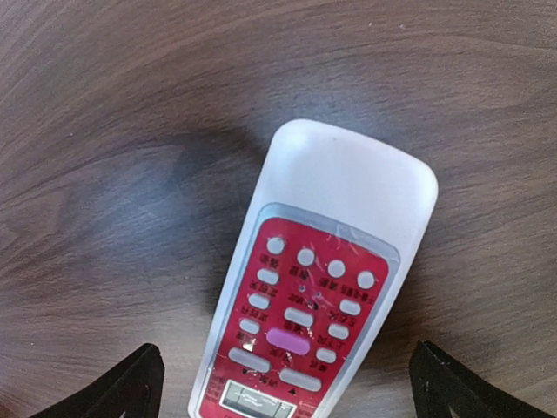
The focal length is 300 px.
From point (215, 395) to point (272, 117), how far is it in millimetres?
108

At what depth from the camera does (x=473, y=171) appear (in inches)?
3.59

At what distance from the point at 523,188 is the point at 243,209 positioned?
10.9 centimetres

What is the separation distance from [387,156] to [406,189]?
11mm

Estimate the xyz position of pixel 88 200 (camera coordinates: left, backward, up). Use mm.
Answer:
(93, -121, 3)

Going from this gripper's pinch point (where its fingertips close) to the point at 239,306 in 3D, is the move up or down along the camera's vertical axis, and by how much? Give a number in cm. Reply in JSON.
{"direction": "up", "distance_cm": 2.2}

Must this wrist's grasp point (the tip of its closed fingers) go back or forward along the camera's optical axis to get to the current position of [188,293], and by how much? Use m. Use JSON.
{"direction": "forward", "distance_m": 0.022}

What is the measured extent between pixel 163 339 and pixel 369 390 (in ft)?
0.308

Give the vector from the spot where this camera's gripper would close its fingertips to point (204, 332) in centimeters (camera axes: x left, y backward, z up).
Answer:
(3.5, -2.3, 0.2)

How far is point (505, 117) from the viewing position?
0.285ft

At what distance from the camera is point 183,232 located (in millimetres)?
112

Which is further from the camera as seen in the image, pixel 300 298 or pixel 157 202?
pixel 157 202

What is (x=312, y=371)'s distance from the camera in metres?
0.089

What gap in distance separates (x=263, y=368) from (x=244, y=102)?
0.312 ft

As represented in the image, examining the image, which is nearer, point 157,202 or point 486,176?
point 486,176

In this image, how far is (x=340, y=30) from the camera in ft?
0.312

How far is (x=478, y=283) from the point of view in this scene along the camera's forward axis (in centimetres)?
9.4

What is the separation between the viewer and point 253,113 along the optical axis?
0.339ft

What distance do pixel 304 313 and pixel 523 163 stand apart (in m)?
0.100

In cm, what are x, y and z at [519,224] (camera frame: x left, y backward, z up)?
(-9.2, -8.9, -0.7)

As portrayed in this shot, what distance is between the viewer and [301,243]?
0.086 m

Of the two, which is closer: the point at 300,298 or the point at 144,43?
the point at 300,298

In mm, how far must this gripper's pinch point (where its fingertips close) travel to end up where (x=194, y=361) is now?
51

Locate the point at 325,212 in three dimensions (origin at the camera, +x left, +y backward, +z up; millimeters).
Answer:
(-12, -85, -1)

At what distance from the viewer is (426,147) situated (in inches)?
3.69
